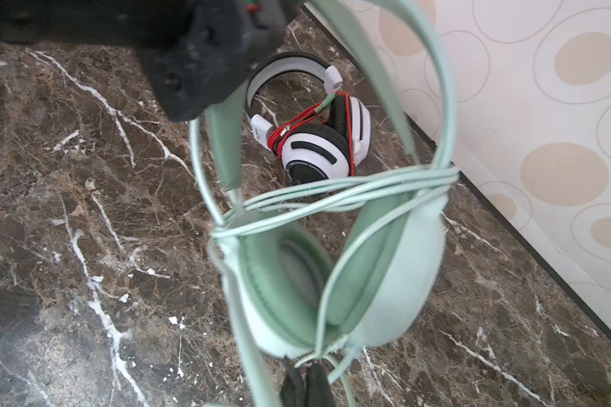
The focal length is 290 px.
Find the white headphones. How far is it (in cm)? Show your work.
Pixel: (322, 150)
Opposite edges: (267, 149), (343, 92)
Apparent size = √((343 − 267)² + (149 − 92)²) = 95 px
Real size ≈ 13.0 cm
Depth = focal length × real size / apparent size = 290 × 13.0 / 95 = 39.7 cm
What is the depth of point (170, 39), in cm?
11.9
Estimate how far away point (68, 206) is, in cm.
36.7
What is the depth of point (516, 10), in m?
0.37
